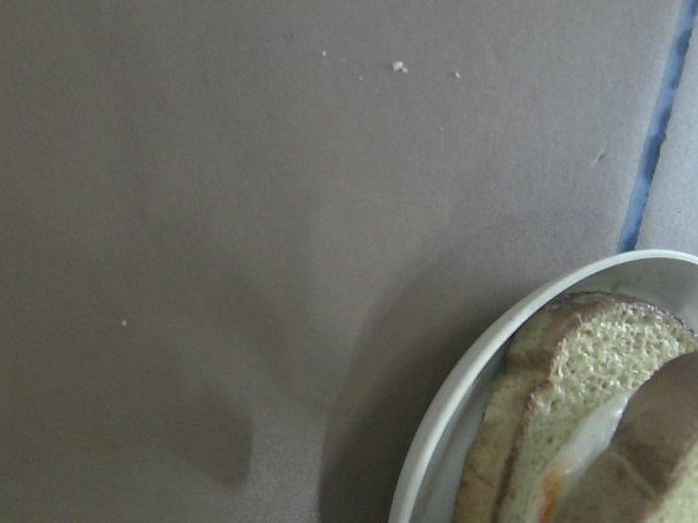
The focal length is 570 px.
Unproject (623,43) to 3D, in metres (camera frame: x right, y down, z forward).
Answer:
(0.105, -0.083, 0.217)

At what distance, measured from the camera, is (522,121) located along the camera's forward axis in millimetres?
201

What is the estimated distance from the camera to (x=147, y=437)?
159mm

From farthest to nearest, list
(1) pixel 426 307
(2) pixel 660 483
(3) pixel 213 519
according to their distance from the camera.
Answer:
(1) pixel 426 307, (3) pixel 213 519, (2) pixel 660 483

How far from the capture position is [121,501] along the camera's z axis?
158 mm

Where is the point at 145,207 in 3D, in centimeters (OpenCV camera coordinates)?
(-5.3, -1.4, 15.0)

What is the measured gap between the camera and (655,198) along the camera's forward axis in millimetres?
238

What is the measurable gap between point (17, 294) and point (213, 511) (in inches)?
3.28

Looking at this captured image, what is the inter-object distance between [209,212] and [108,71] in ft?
0.140

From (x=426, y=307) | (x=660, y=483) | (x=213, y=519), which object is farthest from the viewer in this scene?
(x=426, y=307)

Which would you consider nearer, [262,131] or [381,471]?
[262,131]

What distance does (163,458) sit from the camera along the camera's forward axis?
0.530 ft

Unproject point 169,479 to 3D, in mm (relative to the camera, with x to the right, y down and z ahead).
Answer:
(-51, 62, 163)

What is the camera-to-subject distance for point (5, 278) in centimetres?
13.9

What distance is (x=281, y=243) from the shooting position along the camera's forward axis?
16.8 cm

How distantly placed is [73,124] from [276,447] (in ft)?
0.353

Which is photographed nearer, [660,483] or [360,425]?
[660,483]

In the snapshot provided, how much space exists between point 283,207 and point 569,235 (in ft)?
0.380

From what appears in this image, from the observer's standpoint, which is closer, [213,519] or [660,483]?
[660,483]

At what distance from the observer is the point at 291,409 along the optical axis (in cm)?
17.7

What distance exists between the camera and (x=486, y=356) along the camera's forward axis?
169mm

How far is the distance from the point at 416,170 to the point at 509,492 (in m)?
0.107
